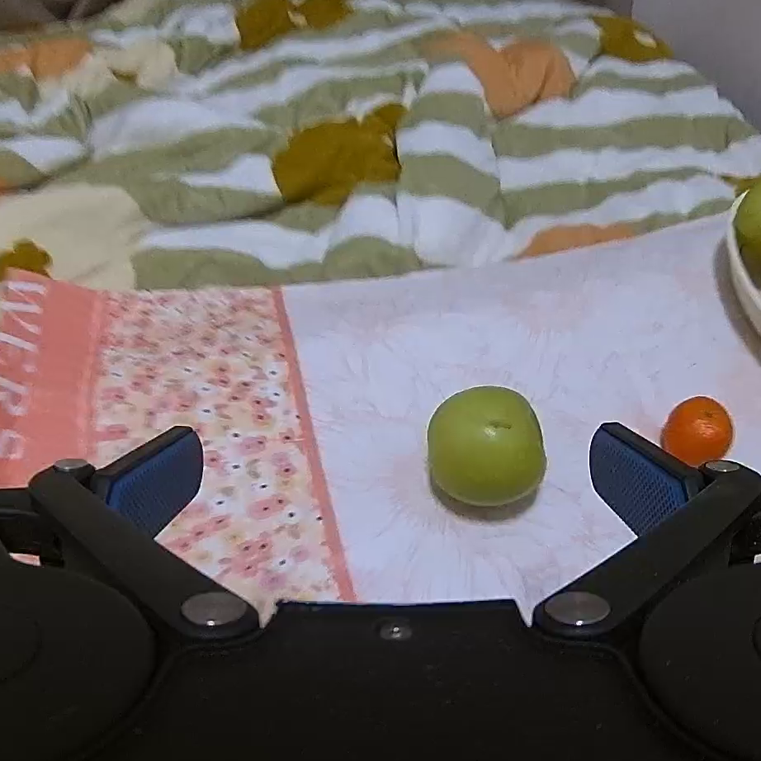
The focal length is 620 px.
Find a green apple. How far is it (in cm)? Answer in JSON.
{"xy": [485, 437], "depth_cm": 23.8}
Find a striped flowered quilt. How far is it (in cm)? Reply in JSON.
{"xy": [191, 134], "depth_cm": 73.5}
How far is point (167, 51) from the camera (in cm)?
89.0
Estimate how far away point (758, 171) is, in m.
0.769
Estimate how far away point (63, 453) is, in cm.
26.3
